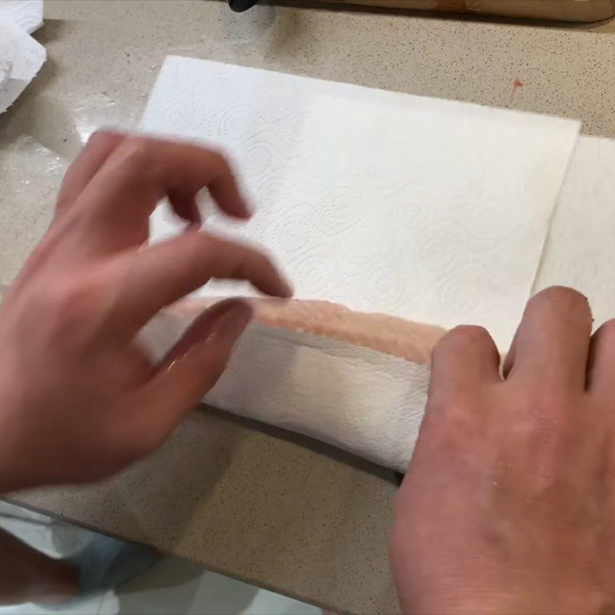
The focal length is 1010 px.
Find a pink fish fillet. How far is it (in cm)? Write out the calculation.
Location: (337, 324)
Edges: (169, 307), (437, 342)
Size in the image = √((437 − 169)² + (342 − 307)²) = 270 px
Actual size ≈ 13.2 cm
Depth = focal length × actual size ÷ size in the image = 1010 × 13.2 ÷ 270 = 49.4 cm
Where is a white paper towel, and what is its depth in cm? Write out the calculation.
Location: (378, 189)
Edges: (147, 109), (541, 247)
Size in the image = √((541 − 147)² + (247 − 109)²) = 417 px
Actual size ≈ 23.0 cm
Depth = focal length × actual size ÷ size in the image = 1010 × 23.0 ÷ 417 = 55.7 cm
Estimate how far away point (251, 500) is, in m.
0.517
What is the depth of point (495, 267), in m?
0.525
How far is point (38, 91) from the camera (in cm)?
66.7
